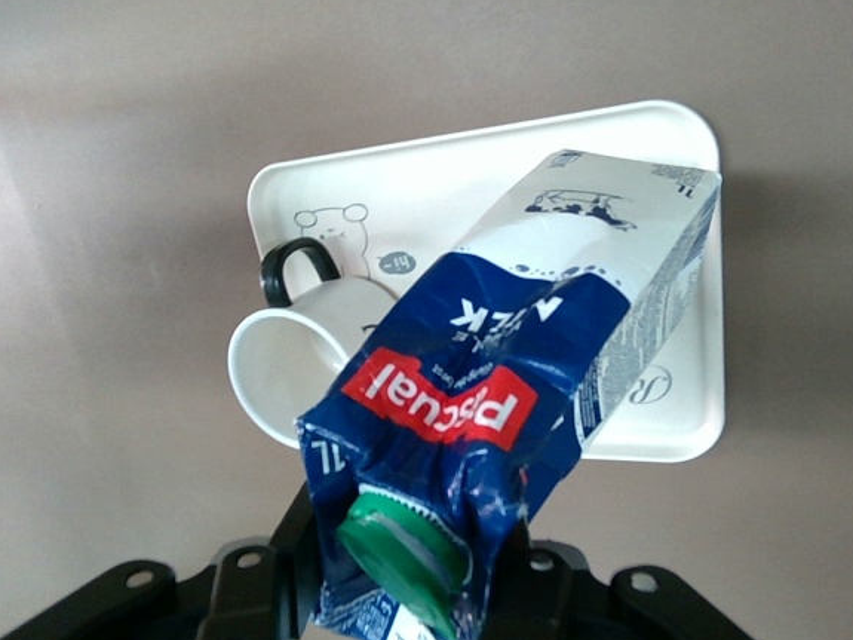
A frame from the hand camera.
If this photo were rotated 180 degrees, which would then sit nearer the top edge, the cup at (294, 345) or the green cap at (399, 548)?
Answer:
the green cap
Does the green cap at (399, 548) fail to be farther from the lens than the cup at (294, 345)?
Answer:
yes
